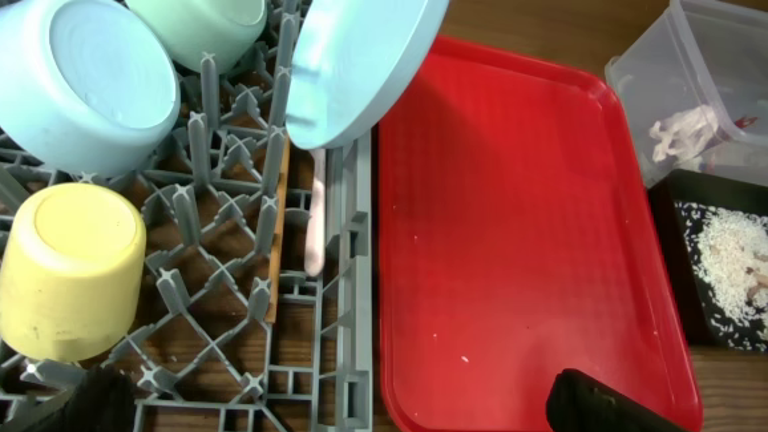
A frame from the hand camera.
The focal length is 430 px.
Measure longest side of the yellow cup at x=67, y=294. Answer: about 9.2 centimetres
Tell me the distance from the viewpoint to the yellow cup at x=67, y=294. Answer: about 20.1 centimetres
